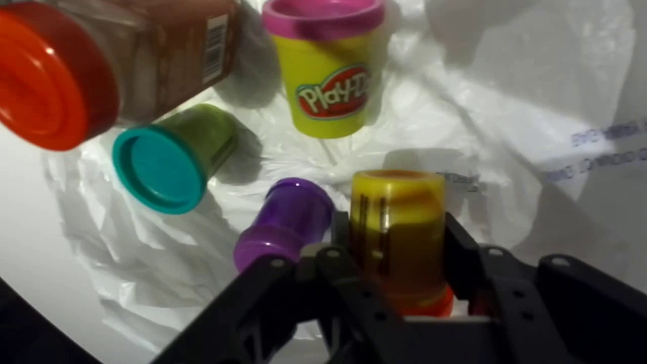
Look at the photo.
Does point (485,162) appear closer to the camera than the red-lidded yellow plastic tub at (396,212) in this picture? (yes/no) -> no
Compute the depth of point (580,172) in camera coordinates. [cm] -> ~15.1 centimeters
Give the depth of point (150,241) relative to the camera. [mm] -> ~224 millimeters
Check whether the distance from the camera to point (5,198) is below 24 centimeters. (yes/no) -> no
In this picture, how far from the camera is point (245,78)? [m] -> ~0.203 meters
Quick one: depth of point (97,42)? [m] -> ~0.114 meters
